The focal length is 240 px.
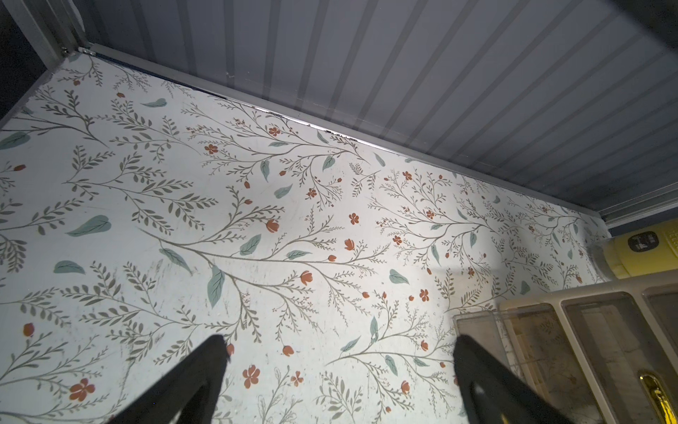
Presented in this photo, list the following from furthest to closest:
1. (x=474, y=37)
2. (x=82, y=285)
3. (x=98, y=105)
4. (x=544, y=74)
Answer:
(x=544, y=74), (x=474, y=37), (x=98, y=105), (x=82, y=285)

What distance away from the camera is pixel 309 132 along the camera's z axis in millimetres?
385

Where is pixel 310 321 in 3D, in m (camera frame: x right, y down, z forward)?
(-0.031, 0.116, 0.268)

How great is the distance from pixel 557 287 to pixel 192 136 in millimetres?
651

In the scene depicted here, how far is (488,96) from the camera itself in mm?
390

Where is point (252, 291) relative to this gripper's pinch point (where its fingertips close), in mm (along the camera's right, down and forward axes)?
(-95, 31, 165)

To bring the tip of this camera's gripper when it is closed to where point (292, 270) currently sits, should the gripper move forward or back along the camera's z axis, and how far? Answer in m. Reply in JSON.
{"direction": "forward", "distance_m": 0.190}

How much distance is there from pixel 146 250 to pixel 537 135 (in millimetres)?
634

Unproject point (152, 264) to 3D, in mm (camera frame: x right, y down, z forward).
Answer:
(-187, 50, 238)

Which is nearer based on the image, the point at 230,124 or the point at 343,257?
the point at 343,257

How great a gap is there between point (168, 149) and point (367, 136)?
0.317 m

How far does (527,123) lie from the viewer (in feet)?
1.404

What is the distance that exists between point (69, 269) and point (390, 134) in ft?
1.527

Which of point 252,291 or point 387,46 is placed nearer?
point 252,291

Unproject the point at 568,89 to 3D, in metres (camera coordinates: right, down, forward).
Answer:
(0.360, -0.179, 0.372)

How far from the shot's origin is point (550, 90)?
374mm

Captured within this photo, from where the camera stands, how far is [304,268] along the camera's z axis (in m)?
0.291

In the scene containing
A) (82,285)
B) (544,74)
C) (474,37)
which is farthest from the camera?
(544,74)

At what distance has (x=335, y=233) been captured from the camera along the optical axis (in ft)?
1.070

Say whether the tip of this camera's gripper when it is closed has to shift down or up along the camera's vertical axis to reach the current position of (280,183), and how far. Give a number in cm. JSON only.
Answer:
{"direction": "up", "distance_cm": 8.7}

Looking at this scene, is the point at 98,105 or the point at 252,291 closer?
the point at 252,291

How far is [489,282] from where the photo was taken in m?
0.387

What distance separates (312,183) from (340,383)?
0.232m

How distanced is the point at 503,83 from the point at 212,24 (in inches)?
16.94

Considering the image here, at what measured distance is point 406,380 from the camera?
278 mm

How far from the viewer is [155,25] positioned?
32.2cm

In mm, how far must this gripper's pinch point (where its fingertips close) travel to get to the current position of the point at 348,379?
202
